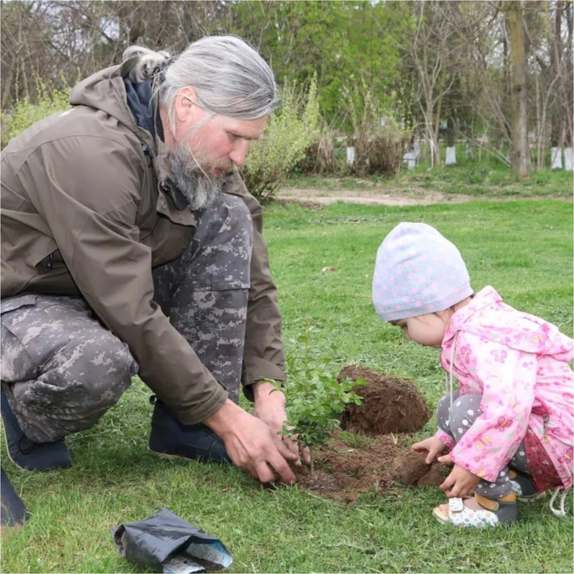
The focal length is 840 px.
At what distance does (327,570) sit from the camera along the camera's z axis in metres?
2.29

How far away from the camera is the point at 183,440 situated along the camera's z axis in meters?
3.13

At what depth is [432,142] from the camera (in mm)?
21328

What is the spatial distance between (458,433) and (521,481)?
0.31 meters

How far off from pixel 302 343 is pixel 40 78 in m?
13.8

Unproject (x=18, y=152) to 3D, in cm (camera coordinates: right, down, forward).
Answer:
(-90, -45, 283)

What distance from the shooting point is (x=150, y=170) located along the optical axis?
285 centimetres

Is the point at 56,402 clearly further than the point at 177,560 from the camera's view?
Yes

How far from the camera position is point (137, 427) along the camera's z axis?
3.54 meters

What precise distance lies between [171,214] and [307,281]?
3.89 metres

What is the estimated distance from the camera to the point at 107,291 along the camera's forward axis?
260 centimetres

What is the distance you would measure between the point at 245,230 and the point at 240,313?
32 centimetres

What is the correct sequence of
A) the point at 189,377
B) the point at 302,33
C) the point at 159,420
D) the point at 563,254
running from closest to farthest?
the point at 189,377
the point at 159,420
the point at 563,254
the point at 302,33

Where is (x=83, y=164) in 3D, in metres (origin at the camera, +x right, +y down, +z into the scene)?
(-0.64, -0.39, 2.66)

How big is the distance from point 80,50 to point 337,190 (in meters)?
7.89

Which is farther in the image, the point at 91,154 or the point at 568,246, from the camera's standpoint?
the point at 568,246

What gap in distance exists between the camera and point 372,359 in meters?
4.38

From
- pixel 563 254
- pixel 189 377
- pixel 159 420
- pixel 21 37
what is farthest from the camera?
pixel 21 37

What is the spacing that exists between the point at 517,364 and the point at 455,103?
78.5 ft

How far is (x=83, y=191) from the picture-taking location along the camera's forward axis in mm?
2627

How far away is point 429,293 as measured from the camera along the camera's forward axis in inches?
99.7

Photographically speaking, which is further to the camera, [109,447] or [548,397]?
[109,447]

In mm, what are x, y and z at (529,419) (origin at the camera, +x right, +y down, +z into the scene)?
(725, 395, 2514)
